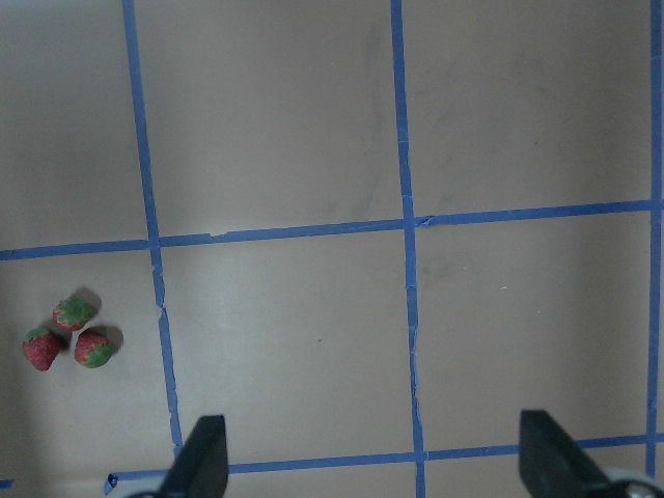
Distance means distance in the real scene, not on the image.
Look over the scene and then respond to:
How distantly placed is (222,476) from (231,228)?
0.338m

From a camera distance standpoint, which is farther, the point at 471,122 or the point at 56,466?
the point at 56,466

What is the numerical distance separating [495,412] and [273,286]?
256mm

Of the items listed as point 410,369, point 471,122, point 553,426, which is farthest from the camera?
point 410,369

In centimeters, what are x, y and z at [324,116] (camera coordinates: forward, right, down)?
(44.8, -0.9, -12.4)

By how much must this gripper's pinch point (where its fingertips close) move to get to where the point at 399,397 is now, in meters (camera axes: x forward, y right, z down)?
(0.323, 0.055, 0.090)

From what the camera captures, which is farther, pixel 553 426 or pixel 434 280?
pixel 434 280

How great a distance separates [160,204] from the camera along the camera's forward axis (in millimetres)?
458

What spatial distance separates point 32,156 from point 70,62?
0.094 metres

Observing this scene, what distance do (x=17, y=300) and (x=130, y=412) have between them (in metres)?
0.156

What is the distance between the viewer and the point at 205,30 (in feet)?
1.437

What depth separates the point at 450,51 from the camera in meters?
0.440

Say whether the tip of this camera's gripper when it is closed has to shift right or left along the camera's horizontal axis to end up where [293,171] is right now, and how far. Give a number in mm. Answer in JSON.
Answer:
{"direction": "left", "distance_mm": 50}

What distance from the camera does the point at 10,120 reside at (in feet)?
1.470

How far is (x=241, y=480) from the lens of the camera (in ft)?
1.620

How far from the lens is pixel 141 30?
0.438 metres

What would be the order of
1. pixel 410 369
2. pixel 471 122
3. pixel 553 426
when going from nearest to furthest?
pixel 553 426 < pixel 471 122 < pixel 410 369

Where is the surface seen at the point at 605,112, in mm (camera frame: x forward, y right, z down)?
(447, 253, -129)

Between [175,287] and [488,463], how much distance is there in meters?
0.362

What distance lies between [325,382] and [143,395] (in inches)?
7.18

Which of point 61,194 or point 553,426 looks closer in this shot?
point 553,426

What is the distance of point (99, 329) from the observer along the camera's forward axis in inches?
18.65

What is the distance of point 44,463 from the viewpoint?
490 mm

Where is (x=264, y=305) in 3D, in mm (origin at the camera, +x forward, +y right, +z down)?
(471, -68, 54)

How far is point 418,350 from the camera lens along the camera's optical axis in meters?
0.477

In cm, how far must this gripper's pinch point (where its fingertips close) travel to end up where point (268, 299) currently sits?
31.9

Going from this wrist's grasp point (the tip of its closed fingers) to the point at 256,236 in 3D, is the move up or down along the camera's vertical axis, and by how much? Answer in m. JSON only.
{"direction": "up", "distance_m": 0.072}
